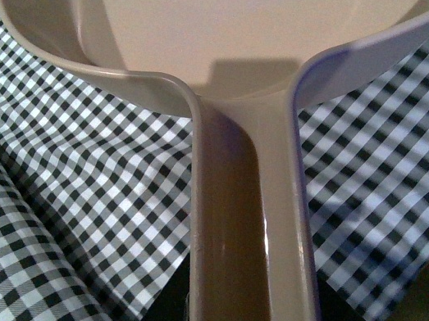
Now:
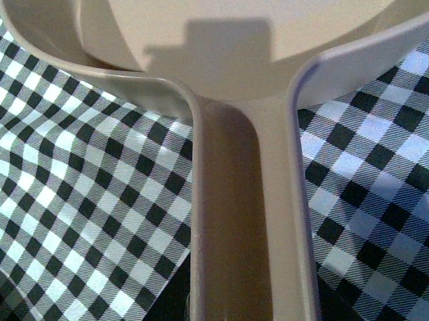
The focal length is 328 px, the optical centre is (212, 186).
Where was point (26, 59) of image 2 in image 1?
[117, 104]
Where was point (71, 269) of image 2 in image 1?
[121, 238]
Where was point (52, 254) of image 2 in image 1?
[111, 227]
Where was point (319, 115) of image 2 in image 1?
hidden
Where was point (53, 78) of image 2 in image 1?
[133, 120]
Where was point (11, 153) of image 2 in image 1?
[98, 161]
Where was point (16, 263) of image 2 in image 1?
[85, 229]
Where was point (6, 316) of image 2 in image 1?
[73, 261]
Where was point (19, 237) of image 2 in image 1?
[90, 213]
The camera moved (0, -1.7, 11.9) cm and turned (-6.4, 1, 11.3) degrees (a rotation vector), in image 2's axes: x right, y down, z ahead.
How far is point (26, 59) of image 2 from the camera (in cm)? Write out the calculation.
Match in image 1: (117, 104)
Lens distortion: small
Corrected for the turn = (117, 104) rotated by (6.4, -1, -11.3) degrees = (89, 85)
Parallax in x = 89 - 26 = 63 px
Pixels from centre = 89 - 212 = -123 px
Depth = (focal length · move right - pixels from centre · move ahead) / parallax = (328 · 0 - (-123) · 11.9) / 63 = (0 - (-1463.7)) / 63 = 1463.7 / 63 = 23.2 cm
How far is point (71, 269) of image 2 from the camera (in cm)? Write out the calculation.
Match in image 1: (121, 238)
Lens distortion: small
Corrected for the turn = (121, 238) rotated by (6.4, -1, -11.3) degrees = (124, 218)
Parallax in x = 124 - 71 = 53 px
Pixels from centre = 124 - 212 = -88 px
Depth = (focal length · move right - pixels from centre · move ahead) / parallax = (328 · 0 - (-88) · 11.9) / 53 = (0 - (-1047.2)) / 53 = 1047.2 / 53 = 19.8 cm
